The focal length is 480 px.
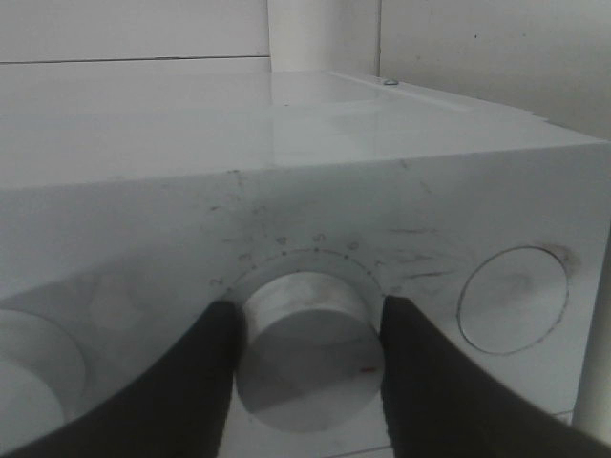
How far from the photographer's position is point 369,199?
0.12 m

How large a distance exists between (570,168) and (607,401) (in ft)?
0.27

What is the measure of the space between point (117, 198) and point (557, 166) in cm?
11.4

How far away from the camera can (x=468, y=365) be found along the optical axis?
3.36 inches

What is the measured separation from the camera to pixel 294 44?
2.170 ft

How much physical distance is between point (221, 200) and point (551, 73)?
135 millimetres

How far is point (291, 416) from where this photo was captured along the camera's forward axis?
11.0 centimetres

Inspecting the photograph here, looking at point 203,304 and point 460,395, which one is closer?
point 460,395

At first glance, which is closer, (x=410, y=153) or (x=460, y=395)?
(x=460, y=395)

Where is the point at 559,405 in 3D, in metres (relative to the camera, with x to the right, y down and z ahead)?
(0.083, 0.064, 0.156)

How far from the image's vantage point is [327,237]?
11.9cm

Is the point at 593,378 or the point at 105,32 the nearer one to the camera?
the point at 593,378

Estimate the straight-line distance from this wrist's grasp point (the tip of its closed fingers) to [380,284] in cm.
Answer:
2.4

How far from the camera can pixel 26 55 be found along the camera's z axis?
75.3 cm

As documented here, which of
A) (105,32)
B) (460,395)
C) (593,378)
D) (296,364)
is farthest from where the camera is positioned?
(105,32)

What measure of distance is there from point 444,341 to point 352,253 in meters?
0.04

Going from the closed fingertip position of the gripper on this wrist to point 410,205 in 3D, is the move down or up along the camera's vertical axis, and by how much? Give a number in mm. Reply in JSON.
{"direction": "up", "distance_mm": 32}

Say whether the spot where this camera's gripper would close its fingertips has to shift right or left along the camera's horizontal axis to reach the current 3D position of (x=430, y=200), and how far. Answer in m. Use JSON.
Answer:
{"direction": "right", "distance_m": 0.032}

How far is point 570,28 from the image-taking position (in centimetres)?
16.5

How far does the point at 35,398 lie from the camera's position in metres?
0.11

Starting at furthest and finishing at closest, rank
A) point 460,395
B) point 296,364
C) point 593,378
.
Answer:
point 593,378 > point 296,364 > point 460,395

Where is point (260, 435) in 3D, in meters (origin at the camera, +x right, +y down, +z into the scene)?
(-0.013, 0.064, 0.136)

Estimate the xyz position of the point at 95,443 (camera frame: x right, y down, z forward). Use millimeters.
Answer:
(-27, 30, 62)

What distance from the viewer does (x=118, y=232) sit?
4.45 inches

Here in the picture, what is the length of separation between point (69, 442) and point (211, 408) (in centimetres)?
3.4

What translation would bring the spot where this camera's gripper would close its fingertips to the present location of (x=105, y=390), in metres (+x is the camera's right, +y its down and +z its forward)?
(-0.051, 0.015, 0.001)
